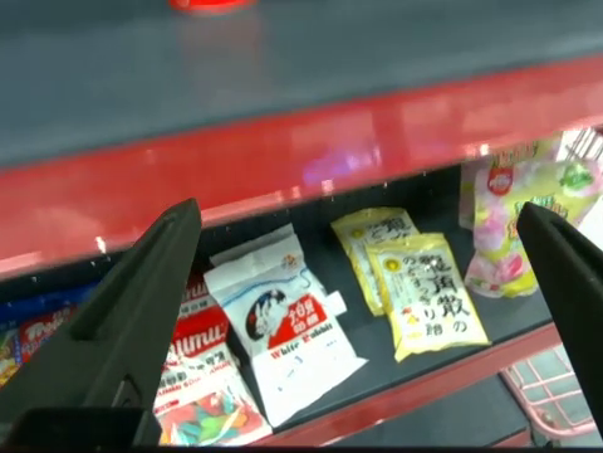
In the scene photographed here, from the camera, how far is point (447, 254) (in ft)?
2.00

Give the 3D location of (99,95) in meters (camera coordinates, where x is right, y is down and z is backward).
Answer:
(-0.099, -0.064, -0.209)

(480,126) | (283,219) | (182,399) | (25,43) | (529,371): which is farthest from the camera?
(529,371)

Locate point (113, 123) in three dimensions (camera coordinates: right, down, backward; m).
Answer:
(-0.082, -0.045, -0.188)

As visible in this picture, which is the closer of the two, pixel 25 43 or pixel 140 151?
pixel 140 151

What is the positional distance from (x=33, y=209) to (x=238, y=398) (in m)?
0.38

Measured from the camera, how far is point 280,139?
0.630ft

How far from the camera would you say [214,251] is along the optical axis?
0.63m

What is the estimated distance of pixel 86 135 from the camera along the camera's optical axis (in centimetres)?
18.2

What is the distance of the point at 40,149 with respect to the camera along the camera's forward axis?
178mm

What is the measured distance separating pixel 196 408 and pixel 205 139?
393 mm

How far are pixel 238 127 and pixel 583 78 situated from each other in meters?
0.20

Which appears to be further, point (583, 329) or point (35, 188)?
point (35, 188)

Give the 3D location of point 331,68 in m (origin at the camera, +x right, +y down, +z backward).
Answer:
(0.016, -0.082, -0.215)

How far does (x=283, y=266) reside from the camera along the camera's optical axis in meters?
0.57

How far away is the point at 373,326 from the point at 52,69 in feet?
1.50

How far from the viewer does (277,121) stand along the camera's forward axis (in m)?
0.19

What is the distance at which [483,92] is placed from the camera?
8.25 inches

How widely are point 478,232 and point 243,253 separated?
32.8cm

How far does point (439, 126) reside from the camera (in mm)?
209

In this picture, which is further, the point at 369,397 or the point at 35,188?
the point at 369,397

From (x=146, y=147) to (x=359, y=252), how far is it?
1.554 feet

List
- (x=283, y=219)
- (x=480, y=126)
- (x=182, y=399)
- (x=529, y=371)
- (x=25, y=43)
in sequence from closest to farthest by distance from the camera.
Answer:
(x=480, y=126), (x=25, y=43), (x=182, y=399), (x=283, y=219), (x=529, y=371)
